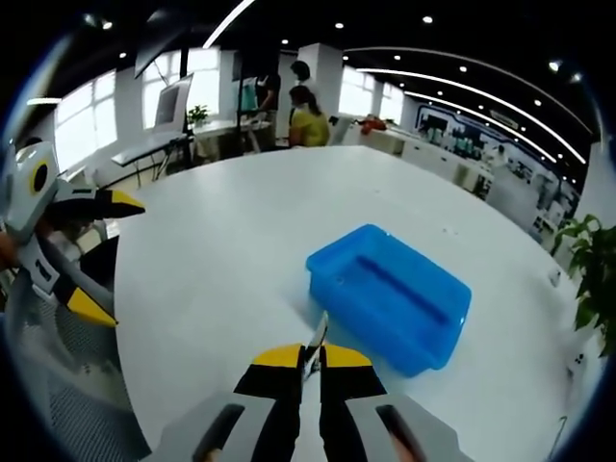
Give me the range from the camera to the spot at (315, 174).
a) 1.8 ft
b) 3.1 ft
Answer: a)
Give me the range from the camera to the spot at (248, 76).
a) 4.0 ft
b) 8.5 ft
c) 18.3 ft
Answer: a)
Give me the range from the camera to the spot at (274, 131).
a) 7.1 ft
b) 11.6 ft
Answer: a)
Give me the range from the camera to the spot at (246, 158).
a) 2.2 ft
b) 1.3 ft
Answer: a)
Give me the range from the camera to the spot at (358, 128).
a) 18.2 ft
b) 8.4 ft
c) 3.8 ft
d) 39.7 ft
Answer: b)
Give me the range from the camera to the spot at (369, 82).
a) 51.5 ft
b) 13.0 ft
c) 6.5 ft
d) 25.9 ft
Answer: b)
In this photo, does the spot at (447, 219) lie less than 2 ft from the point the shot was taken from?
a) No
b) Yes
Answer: b)
